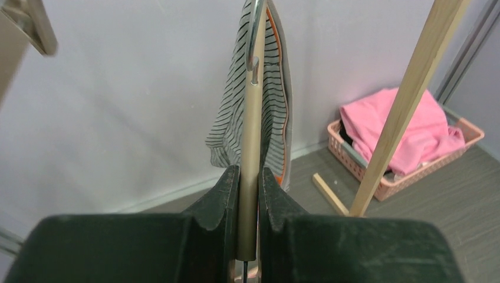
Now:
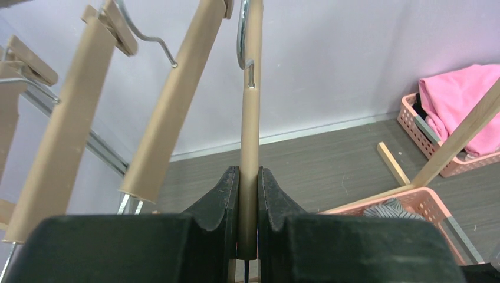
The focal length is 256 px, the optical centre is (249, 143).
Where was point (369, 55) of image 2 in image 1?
hidden
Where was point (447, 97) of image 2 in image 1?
[367, 121]
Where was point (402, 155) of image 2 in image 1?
[338, 184]
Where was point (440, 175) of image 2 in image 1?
[375, 198]
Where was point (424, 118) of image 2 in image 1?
[351, 143]
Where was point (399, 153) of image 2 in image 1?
[335, 182]
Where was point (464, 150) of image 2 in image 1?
[391, 171]
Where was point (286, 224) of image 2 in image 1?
on the gripper
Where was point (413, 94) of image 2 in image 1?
[337, 122]
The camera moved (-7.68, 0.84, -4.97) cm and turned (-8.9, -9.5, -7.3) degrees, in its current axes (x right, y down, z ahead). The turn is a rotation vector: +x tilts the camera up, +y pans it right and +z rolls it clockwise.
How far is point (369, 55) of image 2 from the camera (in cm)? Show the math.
In image 1: hidden, so can't triangulate
Estimated depth ≈ 55.9 cm
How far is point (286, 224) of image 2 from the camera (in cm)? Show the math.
In image 1: it moves with the camera, so can't triangulate
Estimated depth ≈ 3.9 cm
